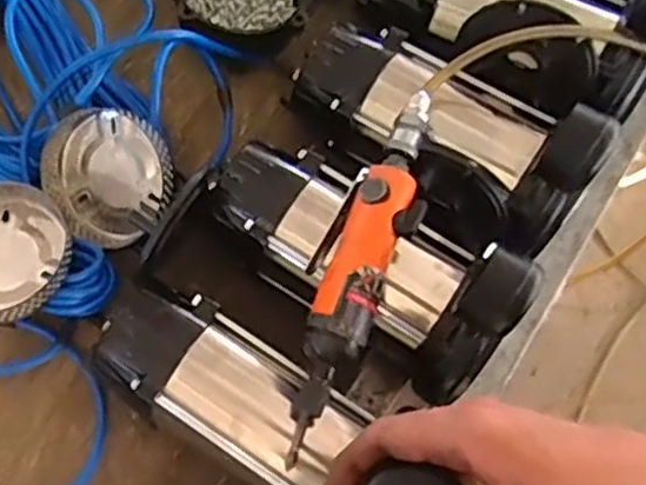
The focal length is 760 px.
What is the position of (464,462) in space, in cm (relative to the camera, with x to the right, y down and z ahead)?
(6.1, 9.7, 34.7)

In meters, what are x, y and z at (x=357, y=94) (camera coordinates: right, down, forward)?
(0.025, -0.117, 0.616)

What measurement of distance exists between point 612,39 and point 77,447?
51.6 centimetres

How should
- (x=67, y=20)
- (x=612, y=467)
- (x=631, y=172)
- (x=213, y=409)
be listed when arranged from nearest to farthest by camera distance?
(x=612, y=467) → (x=213, y=409) → (x=67, y=20) → (x=631, y=172)

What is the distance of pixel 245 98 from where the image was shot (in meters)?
0.69

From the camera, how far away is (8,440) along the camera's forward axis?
22.45 inches

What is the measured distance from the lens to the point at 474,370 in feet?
1.77

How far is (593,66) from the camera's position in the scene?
2.039 ft

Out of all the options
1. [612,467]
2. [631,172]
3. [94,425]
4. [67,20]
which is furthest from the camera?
[631,172]

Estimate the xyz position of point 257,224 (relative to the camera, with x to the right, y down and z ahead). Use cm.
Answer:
(-5.0, -1.3, 56.0)

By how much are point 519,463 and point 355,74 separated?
36.7cm

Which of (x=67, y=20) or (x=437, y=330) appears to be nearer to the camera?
(x=437, y=330)

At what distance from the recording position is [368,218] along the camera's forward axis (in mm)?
525

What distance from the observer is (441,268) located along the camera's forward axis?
574mm

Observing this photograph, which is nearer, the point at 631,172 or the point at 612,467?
the point at 612,467

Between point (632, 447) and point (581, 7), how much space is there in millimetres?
435

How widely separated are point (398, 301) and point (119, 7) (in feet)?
1.32

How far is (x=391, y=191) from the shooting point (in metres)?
0.53

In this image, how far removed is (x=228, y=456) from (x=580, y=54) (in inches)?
15.52

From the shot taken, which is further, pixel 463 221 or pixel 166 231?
pixel 463 221

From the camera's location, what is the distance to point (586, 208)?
2.274 feet

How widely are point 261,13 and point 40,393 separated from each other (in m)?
0.39

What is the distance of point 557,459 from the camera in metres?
0.33
